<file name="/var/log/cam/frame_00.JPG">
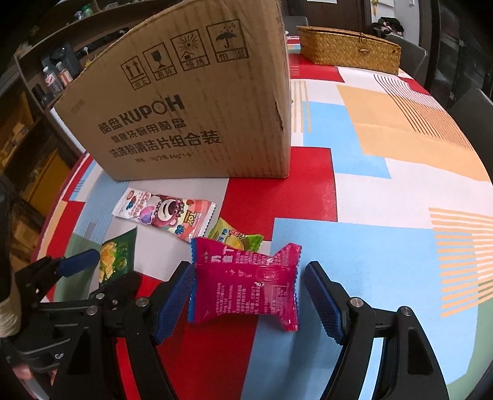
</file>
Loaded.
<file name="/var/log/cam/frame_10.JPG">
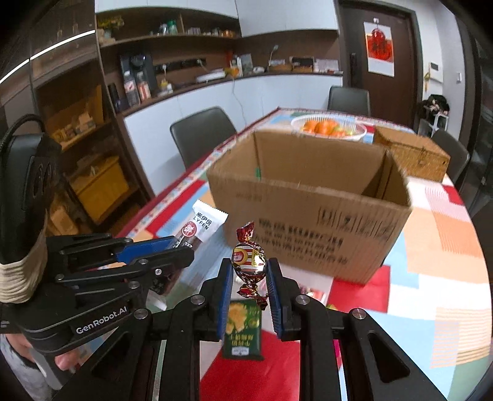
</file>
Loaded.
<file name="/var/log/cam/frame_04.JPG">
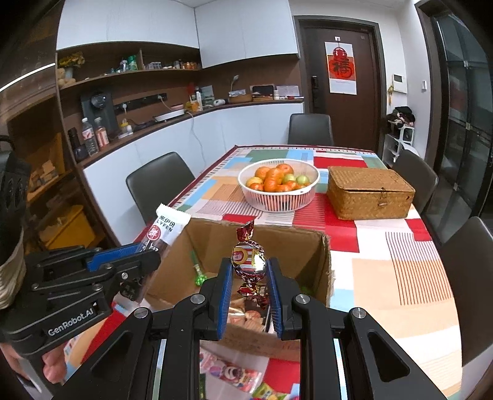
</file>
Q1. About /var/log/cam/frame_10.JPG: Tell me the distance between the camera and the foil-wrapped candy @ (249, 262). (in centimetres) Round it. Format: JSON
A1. {"estimate_cm": 11}

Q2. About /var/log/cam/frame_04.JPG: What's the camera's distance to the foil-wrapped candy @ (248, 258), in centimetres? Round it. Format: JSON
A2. {"estimate_cm": 11}

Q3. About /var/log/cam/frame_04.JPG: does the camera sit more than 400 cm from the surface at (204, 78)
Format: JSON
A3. {"estimate": false}

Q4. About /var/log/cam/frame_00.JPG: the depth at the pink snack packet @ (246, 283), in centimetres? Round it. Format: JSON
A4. {"estimate_cm": 10}

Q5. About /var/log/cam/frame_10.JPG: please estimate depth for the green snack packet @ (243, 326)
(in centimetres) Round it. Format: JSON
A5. {"estimate_cm": 21}

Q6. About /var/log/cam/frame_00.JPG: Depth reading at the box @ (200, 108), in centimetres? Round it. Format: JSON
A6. {"estimate_cm": 11}

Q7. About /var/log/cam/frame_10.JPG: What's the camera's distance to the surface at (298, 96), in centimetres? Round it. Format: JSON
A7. {"estimate_cm": 164}

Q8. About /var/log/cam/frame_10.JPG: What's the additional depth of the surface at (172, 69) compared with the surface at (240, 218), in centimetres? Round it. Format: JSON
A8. {"estimate_cm": 95}

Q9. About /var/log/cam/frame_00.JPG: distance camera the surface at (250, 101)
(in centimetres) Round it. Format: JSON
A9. {"estimate_cm": 10}

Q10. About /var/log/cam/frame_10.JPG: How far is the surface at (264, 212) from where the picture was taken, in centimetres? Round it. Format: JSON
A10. {"estimate_cm": 21}

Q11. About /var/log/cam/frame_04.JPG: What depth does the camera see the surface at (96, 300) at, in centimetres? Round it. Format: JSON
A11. {"estimate_cm": 7}

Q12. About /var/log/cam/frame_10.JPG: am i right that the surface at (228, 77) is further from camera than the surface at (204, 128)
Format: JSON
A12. {"estimate": true}

